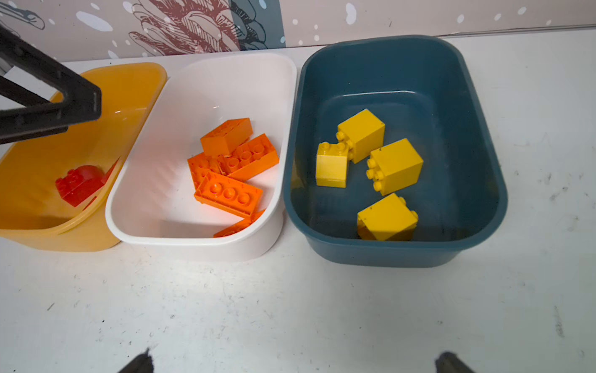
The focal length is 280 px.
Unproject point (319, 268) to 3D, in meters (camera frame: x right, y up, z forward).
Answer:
(0.020, -0.072, 0.259)

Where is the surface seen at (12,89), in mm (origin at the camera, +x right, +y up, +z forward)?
(-184, 58, 185)

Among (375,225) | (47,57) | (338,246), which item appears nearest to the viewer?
(47,57)

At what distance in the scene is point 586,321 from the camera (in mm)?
206

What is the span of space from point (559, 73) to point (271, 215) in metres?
0.388

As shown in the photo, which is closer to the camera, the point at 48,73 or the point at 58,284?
the point at 48,73

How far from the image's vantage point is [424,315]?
224mm

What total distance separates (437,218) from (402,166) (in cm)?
5.7

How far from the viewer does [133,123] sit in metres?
0.423

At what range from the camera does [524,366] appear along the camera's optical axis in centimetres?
19.6

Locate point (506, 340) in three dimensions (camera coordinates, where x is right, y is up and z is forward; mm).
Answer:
(156, -108, 206)

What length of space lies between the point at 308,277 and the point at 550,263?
0.202 metres

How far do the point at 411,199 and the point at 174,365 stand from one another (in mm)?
258

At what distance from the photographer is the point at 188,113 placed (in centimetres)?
37.7

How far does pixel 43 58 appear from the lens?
0.402 feet

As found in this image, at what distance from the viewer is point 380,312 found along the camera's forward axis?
23.0 centimetres

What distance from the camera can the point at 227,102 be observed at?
400 mm

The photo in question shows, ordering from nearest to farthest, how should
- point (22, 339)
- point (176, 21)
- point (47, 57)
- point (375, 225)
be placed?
1. point (47, 57)
2. point (375, 225)
3. point (22, 339)
4. point (176, 21)

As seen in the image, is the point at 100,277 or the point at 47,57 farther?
the point at 100,277

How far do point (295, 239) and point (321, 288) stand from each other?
52 mm

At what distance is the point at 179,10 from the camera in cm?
51.1

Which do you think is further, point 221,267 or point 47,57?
point 221,267

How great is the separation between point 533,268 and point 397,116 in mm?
198
